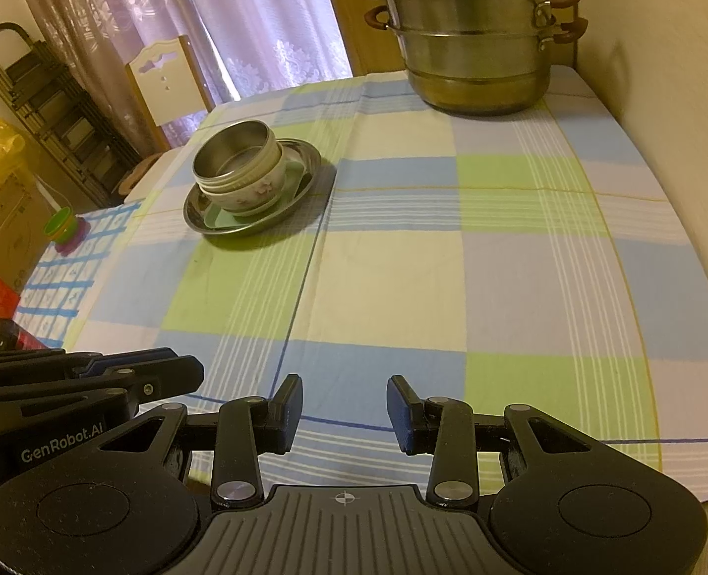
How far is the point at (119, 259) from where the picture was taken (inches)? Just the number.
Answer: 20.9
Depth of the chair located at (166, 80) from the viewer (inches)? Just the number.
Answer: 52.1
what depth is the toy located at (64, 230) at
In inches, please. Just the number.
Answer: 44.9
